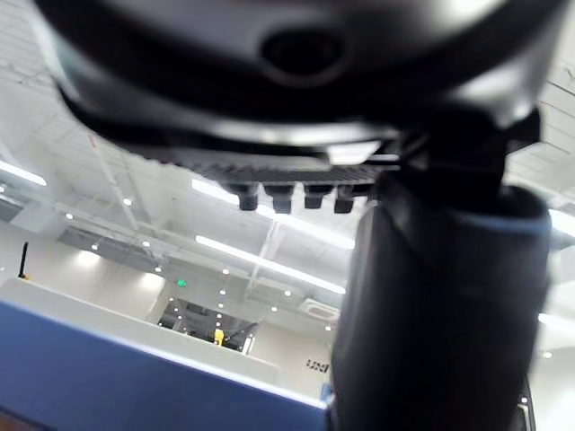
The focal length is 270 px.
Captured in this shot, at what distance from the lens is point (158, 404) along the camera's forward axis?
10.5cm

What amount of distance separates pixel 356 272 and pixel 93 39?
62 mm

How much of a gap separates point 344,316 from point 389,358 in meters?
0.017

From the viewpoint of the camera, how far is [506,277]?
48 mm

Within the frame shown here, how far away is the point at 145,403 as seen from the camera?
10.3 centimetres

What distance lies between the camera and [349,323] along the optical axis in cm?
6.5

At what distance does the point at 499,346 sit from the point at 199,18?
2.87 inches

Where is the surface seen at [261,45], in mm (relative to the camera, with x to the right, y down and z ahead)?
(-6, -30, 43)

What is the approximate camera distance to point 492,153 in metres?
0.050

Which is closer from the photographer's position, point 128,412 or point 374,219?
point 374,219

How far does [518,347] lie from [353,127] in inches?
2.00

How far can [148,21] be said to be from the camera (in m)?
0.037

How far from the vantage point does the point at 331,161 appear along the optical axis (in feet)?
0.199

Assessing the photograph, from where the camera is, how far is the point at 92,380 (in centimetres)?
9.9

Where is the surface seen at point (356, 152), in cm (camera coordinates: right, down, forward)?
(1.2, -1.7, 5.7)

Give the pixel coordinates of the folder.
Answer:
[108,376]

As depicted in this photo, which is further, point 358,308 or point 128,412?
point 128,412
